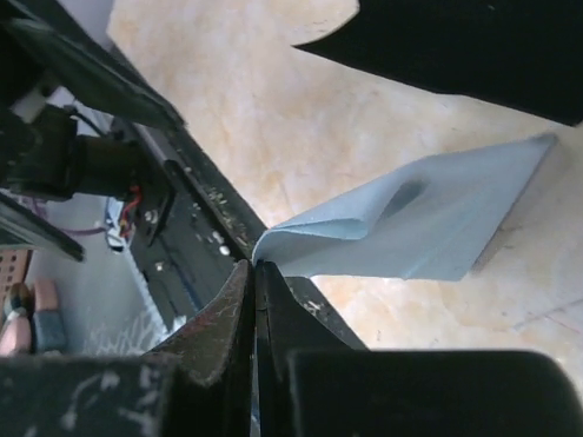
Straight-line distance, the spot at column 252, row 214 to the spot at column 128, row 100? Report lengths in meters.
0.193 metres
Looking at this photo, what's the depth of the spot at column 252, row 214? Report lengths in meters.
0.358 metres
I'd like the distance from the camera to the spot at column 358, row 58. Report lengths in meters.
0.234 metres
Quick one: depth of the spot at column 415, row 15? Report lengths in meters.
0.241 metres
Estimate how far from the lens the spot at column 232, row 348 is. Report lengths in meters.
0.080 metres
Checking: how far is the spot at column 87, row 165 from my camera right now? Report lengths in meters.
0.452 metres
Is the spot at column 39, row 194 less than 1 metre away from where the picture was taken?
Yes
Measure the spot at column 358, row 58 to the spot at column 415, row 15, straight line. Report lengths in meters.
0.040 metres
